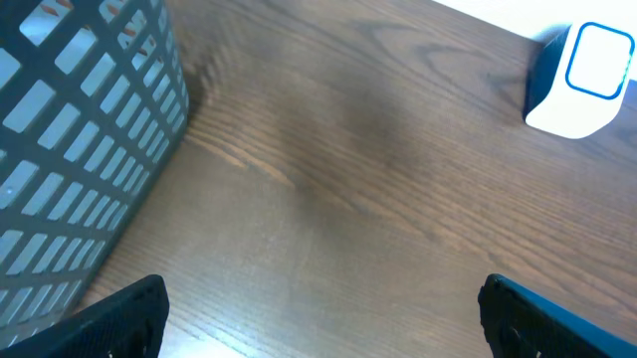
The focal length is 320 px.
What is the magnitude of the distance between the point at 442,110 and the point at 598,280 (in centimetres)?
28.0

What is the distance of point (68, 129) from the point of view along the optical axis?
0.180 m

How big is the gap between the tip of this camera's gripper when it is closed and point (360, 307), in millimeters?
279

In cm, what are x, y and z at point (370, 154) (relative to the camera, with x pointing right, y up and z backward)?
(6.2, 3.1, -40.2)

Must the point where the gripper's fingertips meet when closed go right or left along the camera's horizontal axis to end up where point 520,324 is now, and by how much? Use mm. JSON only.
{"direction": "right", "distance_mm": 46}

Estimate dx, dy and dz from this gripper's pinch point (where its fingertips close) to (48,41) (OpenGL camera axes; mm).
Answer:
(-123, 97, -50)

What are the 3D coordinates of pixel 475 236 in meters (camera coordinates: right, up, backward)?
(0.185, -0.068, -0.387)

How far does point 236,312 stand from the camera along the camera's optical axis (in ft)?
1.098

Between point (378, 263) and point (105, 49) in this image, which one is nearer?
point (105, 49)

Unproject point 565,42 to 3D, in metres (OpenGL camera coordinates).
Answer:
(0.298, 0.167, -0.389)

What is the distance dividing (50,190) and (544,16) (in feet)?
1.924

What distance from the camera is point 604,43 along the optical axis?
1.261 feet

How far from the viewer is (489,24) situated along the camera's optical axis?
0.484 metres

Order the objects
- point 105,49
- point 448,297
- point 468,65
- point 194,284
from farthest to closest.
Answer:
point 468,65 > point 448,297 > point 194,284 > point 105,49

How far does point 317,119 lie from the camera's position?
0.407 m

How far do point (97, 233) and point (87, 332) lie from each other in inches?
9.68

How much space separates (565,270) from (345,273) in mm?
270

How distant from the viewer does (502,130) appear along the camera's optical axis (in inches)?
17.05

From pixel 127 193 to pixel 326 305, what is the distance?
0.226 metres

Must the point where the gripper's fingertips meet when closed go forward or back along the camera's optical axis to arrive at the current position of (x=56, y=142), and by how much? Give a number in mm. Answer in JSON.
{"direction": "forward", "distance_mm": 80}

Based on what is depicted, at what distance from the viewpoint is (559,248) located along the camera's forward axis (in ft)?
1.294

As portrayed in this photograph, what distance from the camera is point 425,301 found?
0.359 m

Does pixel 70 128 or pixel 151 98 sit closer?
pixel 70 128

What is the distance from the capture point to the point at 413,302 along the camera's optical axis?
0.357m

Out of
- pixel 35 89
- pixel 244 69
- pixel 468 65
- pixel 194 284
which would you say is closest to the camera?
pixel 35 89

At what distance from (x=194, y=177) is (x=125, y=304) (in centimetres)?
30.7
